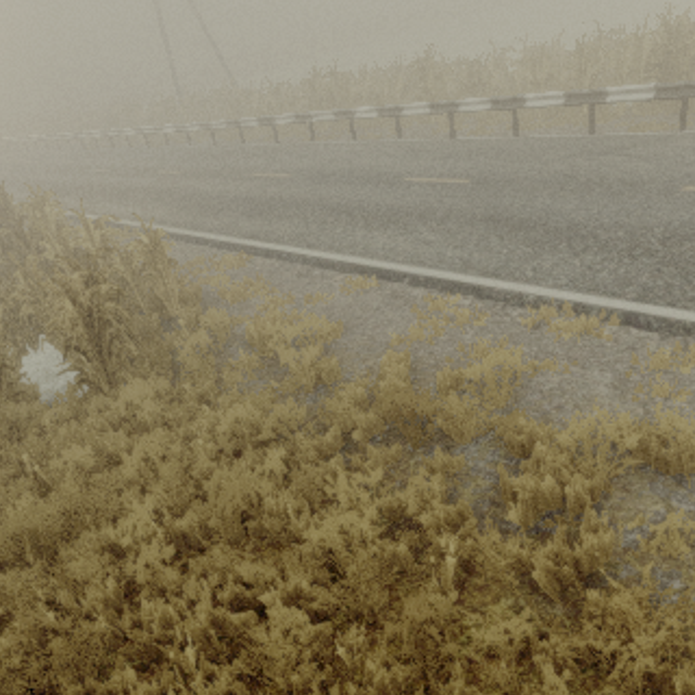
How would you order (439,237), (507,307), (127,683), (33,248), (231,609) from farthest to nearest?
(33,248)
(439,237)
(507,307)
(231,609)
(127,683)

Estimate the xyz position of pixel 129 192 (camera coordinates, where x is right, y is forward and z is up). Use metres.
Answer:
(-6.81, 22.00, 4.65)

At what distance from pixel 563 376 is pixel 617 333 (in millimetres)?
1039

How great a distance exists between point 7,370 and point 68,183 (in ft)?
63.7

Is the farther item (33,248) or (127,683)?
(33,248)

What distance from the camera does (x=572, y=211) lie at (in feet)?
37.5

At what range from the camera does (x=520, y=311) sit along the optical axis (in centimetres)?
909

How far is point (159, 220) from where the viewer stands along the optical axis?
58.2 feet

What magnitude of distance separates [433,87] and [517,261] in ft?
42.2

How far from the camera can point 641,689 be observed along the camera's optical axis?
13.6ft

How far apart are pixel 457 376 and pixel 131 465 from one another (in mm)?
3604

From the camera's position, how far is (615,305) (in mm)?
8451

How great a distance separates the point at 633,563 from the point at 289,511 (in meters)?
2.70

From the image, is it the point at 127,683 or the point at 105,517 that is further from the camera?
the point at 105,517

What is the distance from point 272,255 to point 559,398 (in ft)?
24.6

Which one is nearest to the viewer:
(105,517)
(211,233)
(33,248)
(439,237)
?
(105,517)

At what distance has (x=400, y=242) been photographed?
12.0 meters

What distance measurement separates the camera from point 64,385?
34.9 ft

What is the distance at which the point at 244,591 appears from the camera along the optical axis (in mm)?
5336

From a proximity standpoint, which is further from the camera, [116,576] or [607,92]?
[607,92]

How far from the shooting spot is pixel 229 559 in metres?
5.43
